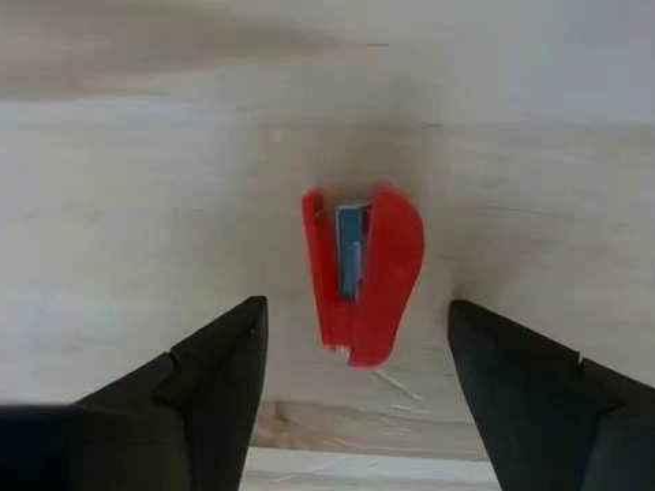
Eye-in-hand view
What depth does the camera see the stapler at pixel (360, 277) at?
9.4 cm.
Estimate how far from the lens the point at (288, 276) is.
10.1 cm.
What distance separates the point at (73, 187) from the stapler at pixel (360, 277)?
6.9 cm.
What's the range from the camera to the point at (73, 187)?
10.1 cm.
I need to know which is nearer the camera, the point at (195, 412) or the point at (373, 428).
The point at (195, 412).
I'd like the distance from the camera to the point at (276, 323).
10.4 cm.
